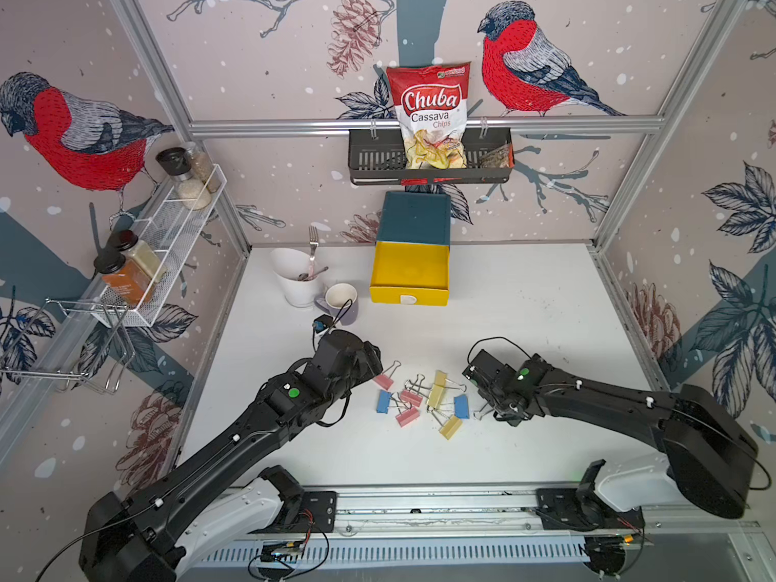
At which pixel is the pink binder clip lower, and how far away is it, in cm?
(403, 418), 86.2 cm
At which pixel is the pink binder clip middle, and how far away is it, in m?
(412, 396), 0.900 m
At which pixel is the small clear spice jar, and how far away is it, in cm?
(203, 170), 86.9 cm
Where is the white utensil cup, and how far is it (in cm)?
(291, 267), 105.3 cm
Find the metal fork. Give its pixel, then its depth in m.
(313, 233), 1.040 m
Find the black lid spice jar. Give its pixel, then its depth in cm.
(193, 193), 84.2 cm
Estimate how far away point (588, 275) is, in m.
1.149
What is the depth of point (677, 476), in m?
0.447
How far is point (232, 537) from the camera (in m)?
0.540
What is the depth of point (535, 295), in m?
1.103
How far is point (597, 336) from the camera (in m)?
1.005
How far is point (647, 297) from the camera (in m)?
1.046
